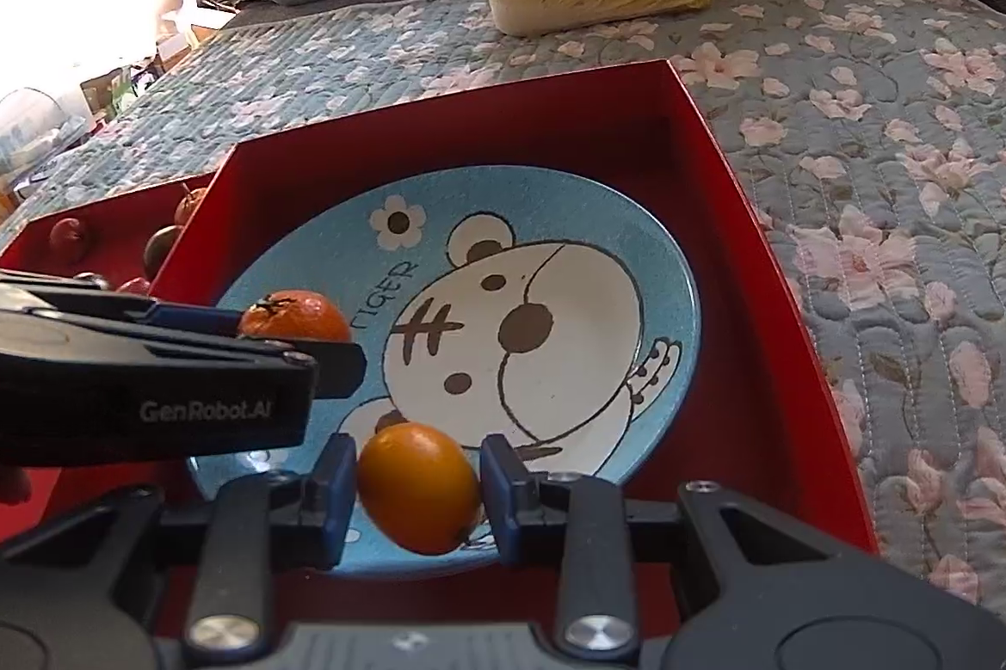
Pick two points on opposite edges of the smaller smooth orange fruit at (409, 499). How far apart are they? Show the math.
Physical size ~ 2.7 cm
Edges: (383, 535), (454, 440)
Size in the image = sqrt((454 - 383)**2 + (535 - 440)**2) = 119 px
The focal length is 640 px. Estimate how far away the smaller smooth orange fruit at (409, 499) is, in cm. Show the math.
Depth = focal length * physical size / size in the image = 640 * 2.7 / 119 = 14.5 cm
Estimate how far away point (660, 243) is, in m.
0.236
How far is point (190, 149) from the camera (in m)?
0.551
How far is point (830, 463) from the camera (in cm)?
13.0
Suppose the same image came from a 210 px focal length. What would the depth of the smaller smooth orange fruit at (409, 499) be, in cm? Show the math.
Depth = focal length * physical size / size in the image = 210 * 2.7 / 119 = 4.8 cm
